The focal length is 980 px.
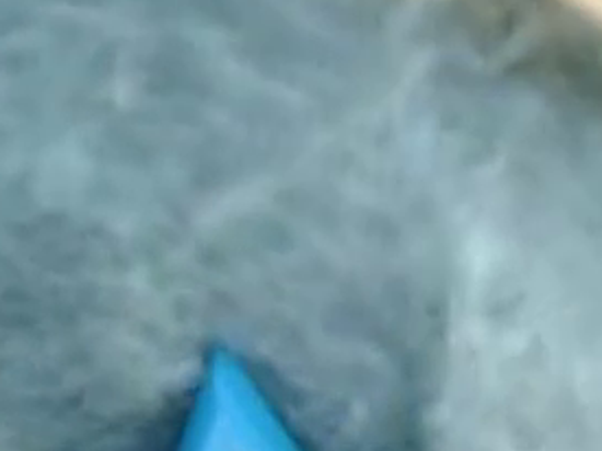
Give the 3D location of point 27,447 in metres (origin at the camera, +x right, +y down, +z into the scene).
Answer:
(-0.030, 0.024, 0.105)

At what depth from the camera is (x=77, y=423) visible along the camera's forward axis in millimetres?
105

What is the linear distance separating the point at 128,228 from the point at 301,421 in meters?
0.028

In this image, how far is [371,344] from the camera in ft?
0.336

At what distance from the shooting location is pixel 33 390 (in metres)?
0.103

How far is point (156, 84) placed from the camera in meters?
0.091

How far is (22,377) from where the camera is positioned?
10.2 cm

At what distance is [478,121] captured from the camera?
0.307 feet

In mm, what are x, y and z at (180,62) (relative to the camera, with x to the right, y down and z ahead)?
(-11, -15, 90)

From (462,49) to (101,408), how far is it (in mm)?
52

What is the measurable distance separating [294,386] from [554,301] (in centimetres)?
2.8

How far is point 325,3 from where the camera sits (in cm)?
8.9

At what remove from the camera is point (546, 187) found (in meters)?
0.096

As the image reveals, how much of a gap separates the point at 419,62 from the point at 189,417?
0.044 metres

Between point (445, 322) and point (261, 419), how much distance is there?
2.2 centimetres

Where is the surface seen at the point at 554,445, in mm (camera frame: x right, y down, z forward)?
(28, 24, 108)

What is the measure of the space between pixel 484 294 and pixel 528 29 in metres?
0.026

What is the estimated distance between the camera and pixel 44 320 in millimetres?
100
